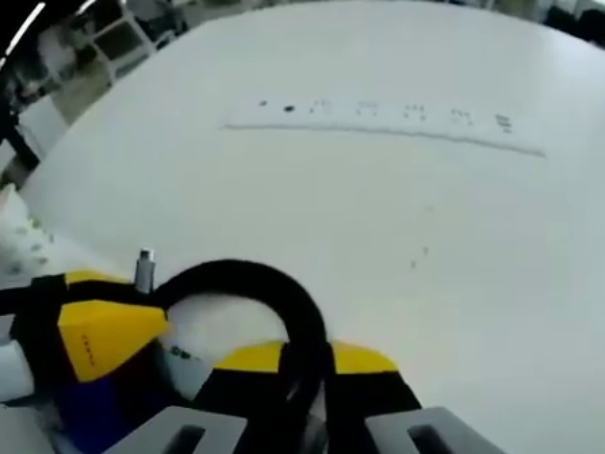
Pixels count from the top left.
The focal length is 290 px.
Operator: When you look at this picture and think about how far things are from the camera, which would you say is nearer, the spot at [405, 263] or the spot at [68, 323]? Answer in a sentence.
Robot: That would be the spot at [68, 323].
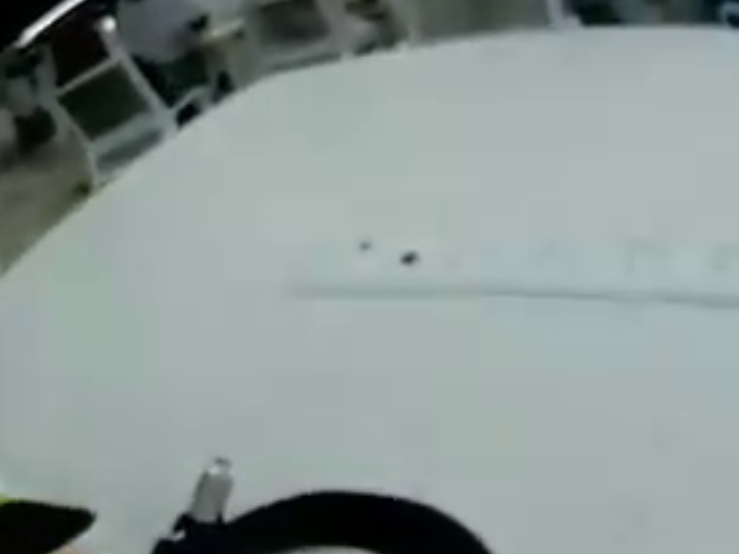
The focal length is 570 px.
Operator: When you look at this picture and think about how far things are from the camera, which would you say is nearer, the spot at [734, 97] or the spot at [54, 22]? Answer in a sentence.
Robot: That would be the spot at [734, 97].
